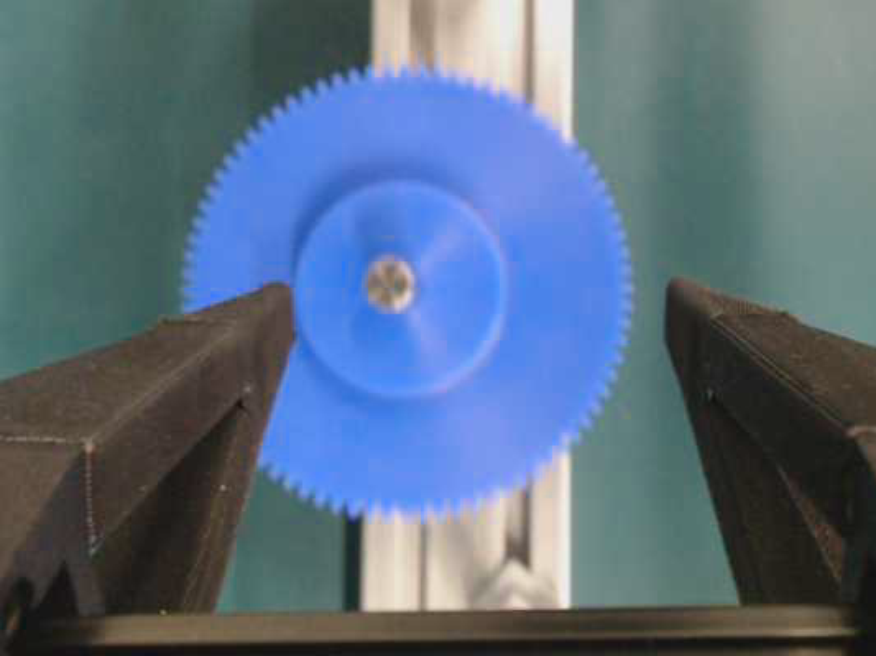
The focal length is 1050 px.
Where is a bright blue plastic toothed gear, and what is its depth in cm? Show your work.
Pixel: (444, 237)
Endpoints: (315, 88), (514, 486)
Apparent size = sqrt((514 - 315)^2 + (486 - 88)^2) = 445 px
Physical size ≈ 12.3 cm
Distance = focal length * physical size / apparent size = 1050 * 12.3 / 445 = 29.0 cm
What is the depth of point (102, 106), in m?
0.35
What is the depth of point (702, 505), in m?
0.33
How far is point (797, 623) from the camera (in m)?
0.09
